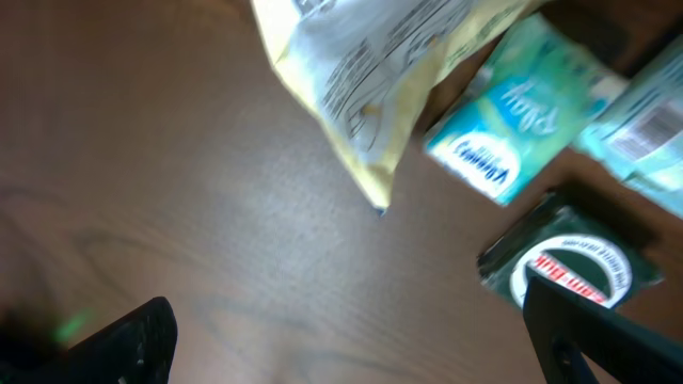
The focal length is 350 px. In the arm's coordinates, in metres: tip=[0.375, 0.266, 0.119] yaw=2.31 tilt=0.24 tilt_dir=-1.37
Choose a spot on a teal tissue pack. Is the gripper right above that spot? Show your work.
Teal tissue pack: pixel (541, 90)
Going straight down, the gripper lands at: (380, 186)
Gap right in the image ~ 0.070 m
Gap up in the image ~ 0.058 m
Image right, in the arm's axes = (cos(yaw), sin(yaw)) = (cos(2.31), sin(2.31)) = (-0.674, 0.739)
Image up, in the arm's axes = (-sin(yaw), cos(yaw)) = (-0.739, -0.674)
Move = gap right * image right + gap up * image up = 0.070 * (-0.674, 0.739) + 0.058 * (-0.739, -0.674) = (-0.090, 0.013) m
Target = tip + move = (0.375, 0.266) + (-0.090, 0.013) = (0.285, 0.279) m
Distance to move = sqrt((-0.090)**2 + 0.013**2) = 0.091 m
Lined up (within 0.02 m)? 0.091 >= 0.02, so no
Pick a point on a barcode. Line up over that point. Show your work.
Barcode: pixel (641, 138)
Going straight down, the gripper lands at: (380, 186)
Gap right in the image ~ 0.116 m
Gap up in the image ~ 0.039 m
Image right, in the arm's axes = (cos(yaw), sin(yaw)) = (cos(2.31), sin(2.31)) = (-0.674, 0.739)
Image up, in the arm's axes = (-sin(yaw), cos(yaw)) = (-0.739, -0.674)
Move = gap right * image right + gap up * image up = 0.116 * (-0.674, 0.739) + 0.039 * (-0.739, -0.674) = (-0.107, 0.059) m
Target = tip + move = (0.375, 0.266) + (-0.107, 0.059) = (0.268, 0.325) m
Distance to move = sqrt((-0.107)**2 + 0.059**2) = 0.122 m
Lined up to begin with (within 0.02 m)? 0.122 >= 0.02, so no
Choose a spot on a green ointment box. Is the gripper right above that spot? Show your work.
Green ointment box: pixel (574, 243)
Going straight down, the gripper lands at: (380, 186)
Gap right in the image ~ 0.102 m
Gap up in the image ~ -0.017 m
Image right, in the arm's axes = (cos(yaw), sin(yaw)) = (cos(2.31), sin(2.31)) = (-0.674, 0.739)
Image up, in the arm's axes = (-sin(yaw), cos(yaw)) = (-0.739, -0.674)
Move = gap right * image right + gap up * image up = 0.102 * (-0.674, 0.739) + (-0.017) * (-0.739, -0.674) = (-0.056, 0.087) m
Target = tip + move = (0.375, 0.266) + (-0.056, 0.087) = (0.319, 0.353) m
Distance to move = sqrt((-0.056)**2 + 0.087**2) = 0.103 m
Lined up (within 0.02 m)? 0.103 >= 0.02, so no
